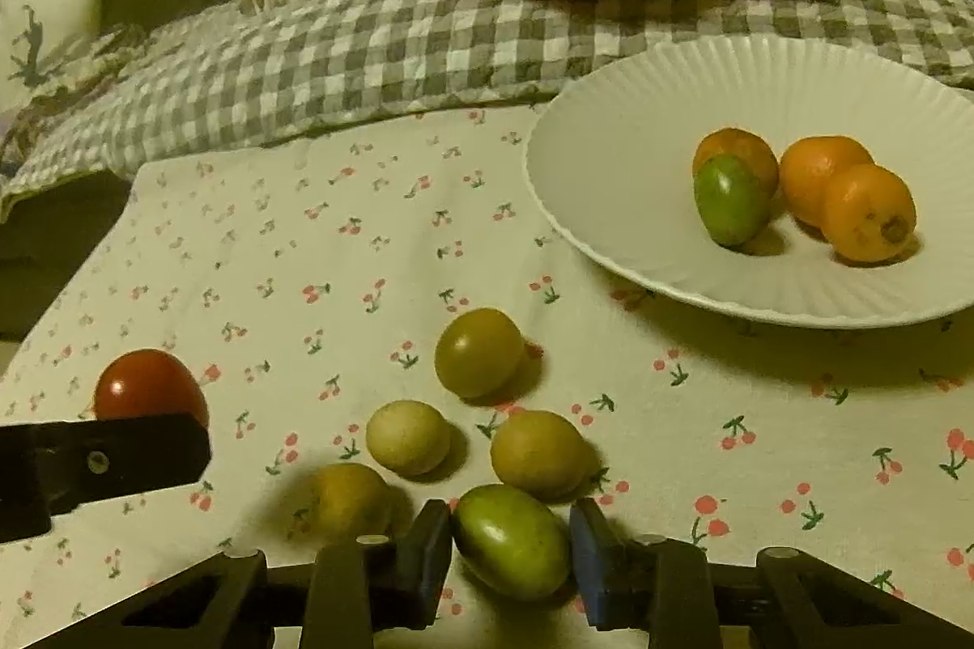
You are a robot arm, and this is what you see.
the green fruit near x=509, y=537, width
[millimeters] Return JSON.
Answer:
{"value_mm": 31}
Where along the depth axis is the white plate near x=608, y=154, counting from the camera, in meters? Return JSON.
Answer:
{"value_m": 0.248}
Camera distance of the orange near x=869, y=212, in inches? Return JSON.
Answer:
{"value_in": 6.7}
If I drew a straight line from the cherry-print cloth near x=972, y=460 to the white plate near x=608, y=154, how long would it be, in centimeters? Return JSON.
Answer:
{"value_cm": 18.8}
